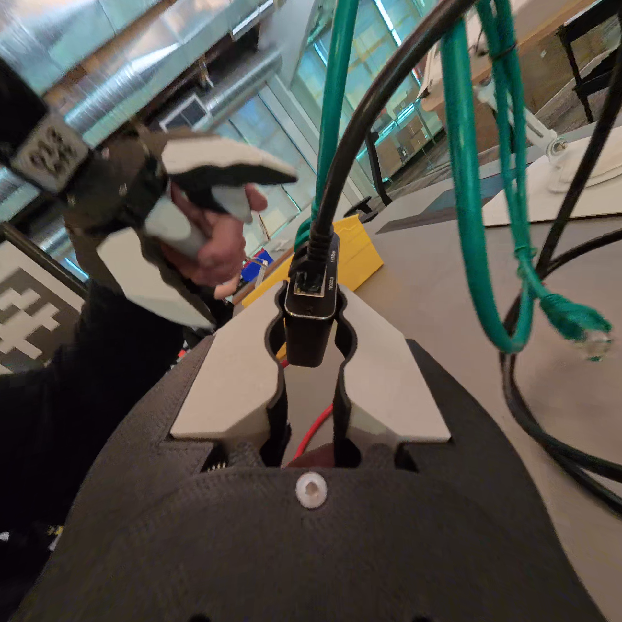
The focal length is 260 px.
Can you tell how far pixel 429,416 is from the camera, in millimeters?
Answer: 67
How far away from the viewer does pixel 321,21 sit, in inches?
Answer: 159.8
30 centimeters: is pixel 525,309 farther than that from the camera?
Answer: No.
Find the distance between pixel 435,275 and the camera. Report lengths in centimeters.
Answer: 33.9
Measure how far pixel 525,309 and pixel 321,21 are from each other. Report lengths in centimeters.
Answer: 598.0
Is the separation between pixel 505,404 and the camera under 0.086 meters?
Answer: No.
